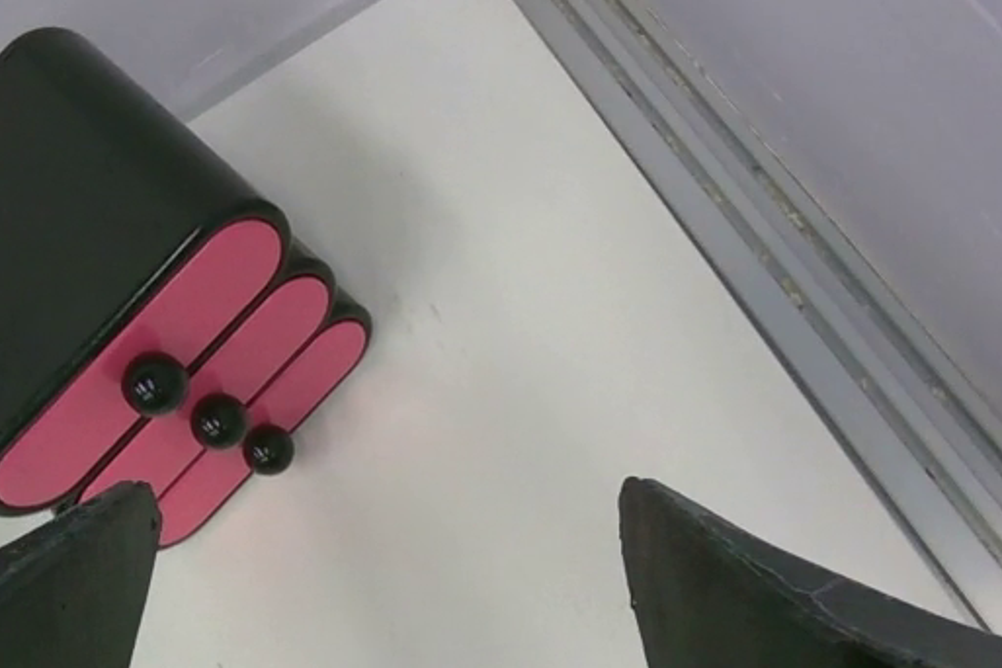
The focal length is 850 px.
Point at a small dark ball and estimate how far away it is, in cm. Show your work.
Pixel: (155, 377)
Edges: (124, 385), (188, 385)
Size in pixels = 188 - 124 = 64 px
Real size ≈ 2.8 cm
Distance from the camera = focal length · real size / size in pixels = 850 · 2.8 / 64 = 37.2 cm
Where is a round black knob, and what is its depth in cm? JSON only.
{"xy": [219, 413], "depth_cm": 43.4}
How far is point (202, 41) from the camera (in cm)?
61.2
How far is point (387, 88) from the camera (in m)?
0.597
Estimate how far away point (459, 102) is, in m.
0.574
